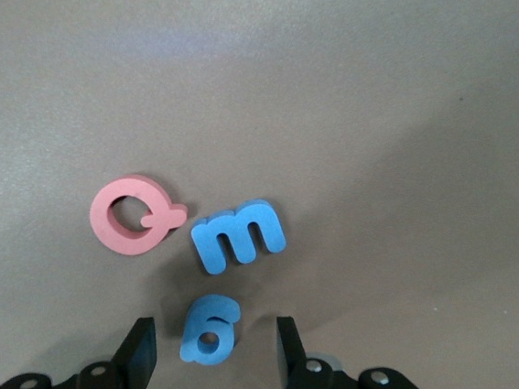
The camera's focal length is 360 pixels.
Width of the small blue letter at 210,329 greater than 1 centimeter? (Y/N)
Y
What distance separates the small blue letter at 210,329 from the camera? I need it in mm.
Somewhere near 161 millimeters.
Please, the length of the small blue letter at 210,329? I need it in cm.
Around 3.5 centimeters, longest side.
